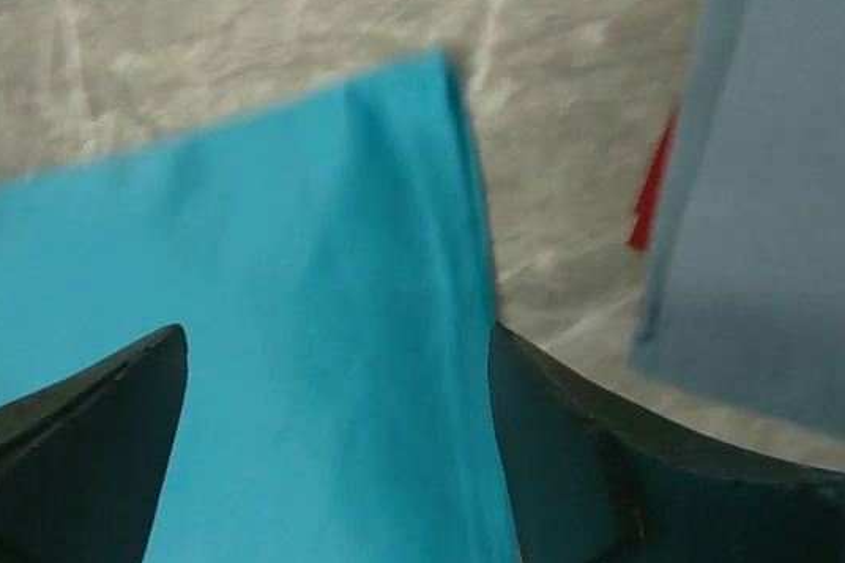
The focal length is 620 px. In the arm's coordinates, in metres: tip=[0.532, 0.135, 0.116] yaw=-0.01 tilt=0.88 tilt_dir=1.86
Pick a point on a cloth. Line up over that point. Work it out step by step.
Cloth: pixel (312, 410)
Spot straight below the gripper: (428, 300)
Gap right in the picture ≈ -0.050 m
Gap up in the picture ≈ -0.047 m
Picture right, in the arm's axes = (cos(yaw), sin(yaw)) = (cos(-0.01), sin(-0.01)) = (1.000, -0.010)
Picture up, in the arm's axes = (-sin(yaw), cos(yaw)) = (0.010, 1.000)
Move = gap right × picture right + gap up × picture up = -0.050 × (1.000, -0.010) + (-0.047) × (0.010, 1.000) = (-0.050, -0.046) m
Target = tip + move = (0.532, 0.135) + (-0.050, -0.046) = (0.482, 0.089) m
Distance to move = √((-0.050)² + (-0.046)²) = 0.068 m
Lined up before moving (within 0.02 m)? 0.068 ≥ 0.02, so no
